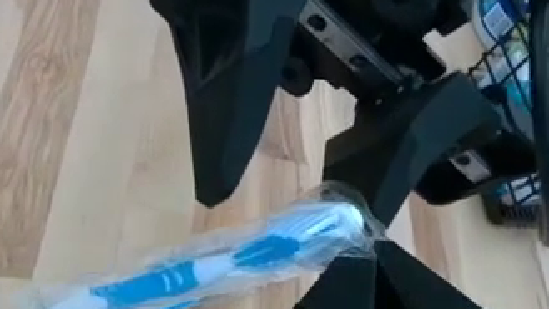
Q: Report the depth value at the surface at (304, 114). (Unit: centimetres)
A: 45.3
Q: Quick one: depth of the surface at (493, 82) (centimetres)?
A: 48.0
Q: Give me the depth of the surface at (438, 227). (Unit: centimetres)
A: 44.0
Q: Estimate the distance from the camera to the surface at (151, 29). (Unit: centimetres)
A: 44.4
